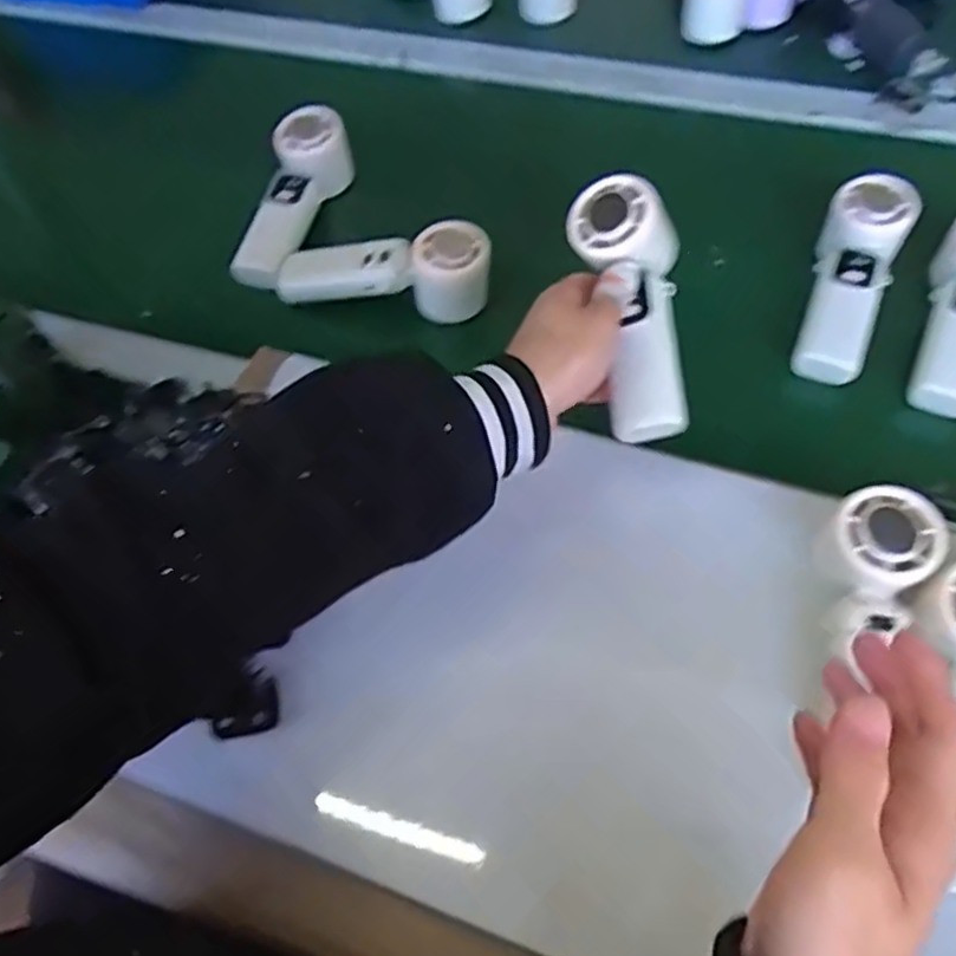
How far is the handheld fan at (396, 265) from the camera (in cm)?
61.0
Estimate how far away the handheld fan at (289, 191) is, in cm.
66.1
